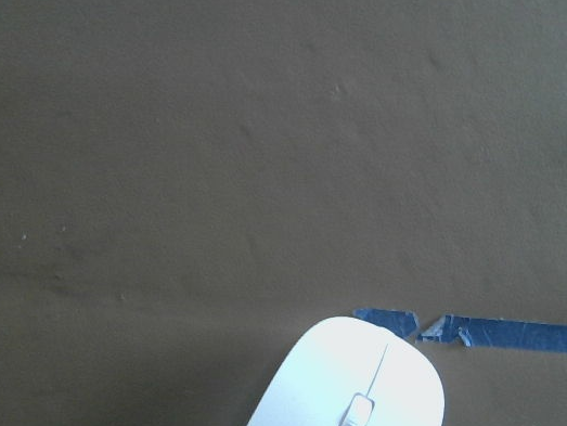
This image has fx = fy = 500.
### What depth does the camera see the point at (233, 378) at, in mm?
180 mm.

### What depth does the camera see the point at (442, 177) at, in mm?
170 mm.

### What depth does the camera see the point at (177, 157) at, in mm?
175 mm.

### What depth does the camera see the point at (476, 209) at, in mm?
171 mm.

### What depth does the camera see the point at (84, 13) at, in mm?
173 mm.

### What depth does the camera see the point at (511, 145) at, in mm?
168 mm.

